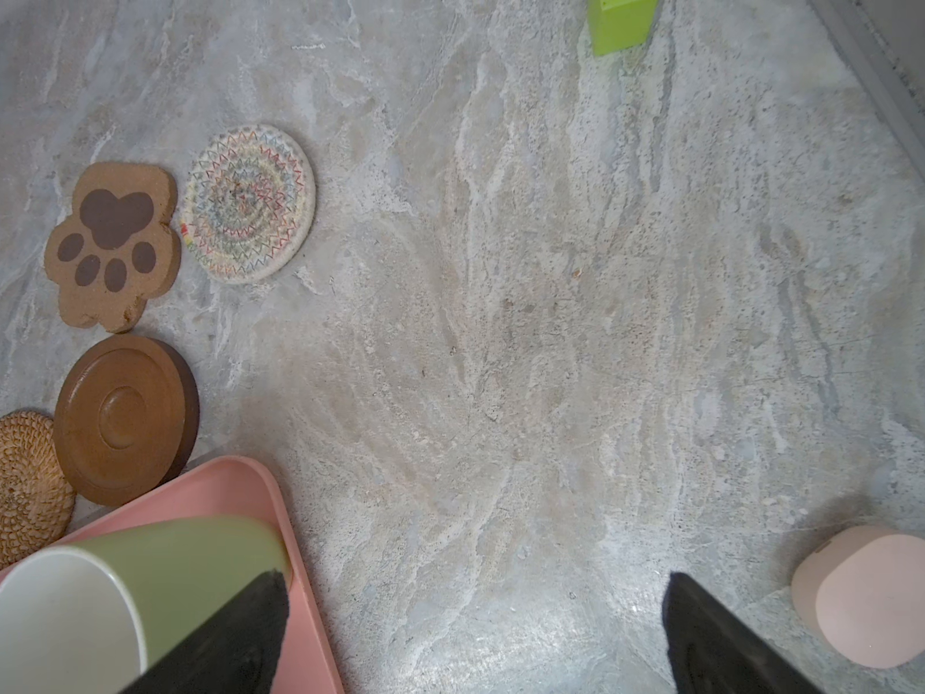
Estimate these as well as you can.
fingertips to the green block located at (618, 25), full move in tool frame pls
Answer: right: 8.4 cm / up: 15.2 cm / forward: 22.0 cm
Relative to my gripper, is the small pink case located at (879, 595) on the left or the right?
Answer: right
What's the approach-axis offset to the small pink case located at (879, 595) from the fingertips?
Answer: 4.9 cm
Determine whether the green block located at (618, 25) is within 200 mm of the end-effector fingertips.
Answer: no
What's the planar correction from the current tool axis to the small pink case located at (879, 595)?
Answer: right: 17.9 cm / down: 7.0 cm
